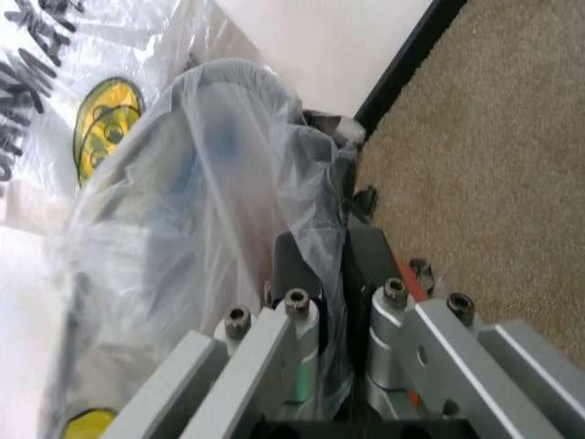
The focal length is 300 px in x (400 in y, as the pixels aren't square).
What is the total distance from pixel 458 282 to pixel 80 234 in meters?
0.41

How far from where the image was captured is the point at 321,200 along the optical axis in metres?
0.10

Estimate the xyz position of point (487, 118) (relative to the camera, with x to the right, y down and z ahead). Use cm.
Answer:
(27.7, -10.9, 41.1)

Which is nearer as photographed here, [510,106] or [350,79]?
[510,106]

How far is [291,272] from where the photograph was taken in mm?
100

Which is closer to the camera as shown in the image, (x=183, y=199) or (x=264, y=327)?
(x=264, y=327)

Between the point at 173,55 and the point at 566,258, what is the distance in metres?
0.47

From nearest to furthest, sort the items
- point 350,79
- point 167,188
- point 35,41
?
point 167,188 < point 35,41 < point 350,79

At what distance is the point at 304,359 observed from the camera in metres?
0.09

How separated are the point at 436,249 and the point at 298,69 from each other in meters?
0.28

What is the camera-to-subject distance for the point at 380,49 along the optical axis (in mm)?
468

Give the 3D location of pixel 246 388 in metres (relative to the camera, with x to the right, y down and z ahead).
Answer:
(-0.009, 0.026, 0.061)

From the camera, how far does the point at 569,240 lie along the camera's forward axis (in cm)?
32.2

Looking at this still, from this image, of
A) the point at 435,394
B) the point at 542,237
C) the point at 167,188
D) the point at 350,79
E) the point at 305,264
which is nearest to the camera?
the point at 435,394

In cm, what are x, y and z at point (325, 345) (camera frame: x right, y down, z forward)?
(1.2, 3.0, 9.7)

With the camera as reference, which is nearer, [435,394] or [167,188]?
[435,394]

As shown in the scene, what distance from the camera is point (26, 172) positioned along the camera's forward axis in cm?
33.0

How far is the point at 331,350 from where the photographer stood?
100 mm

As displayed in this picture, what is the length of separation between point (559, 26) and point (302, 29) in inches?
13.09

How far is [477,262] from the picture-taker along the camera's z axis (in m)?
0.38

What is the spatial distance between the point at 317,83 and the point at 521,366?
429 mm

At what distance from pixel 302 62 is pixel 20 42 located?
0.32 metres

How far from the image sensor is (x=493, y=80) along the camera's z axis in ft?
1.37
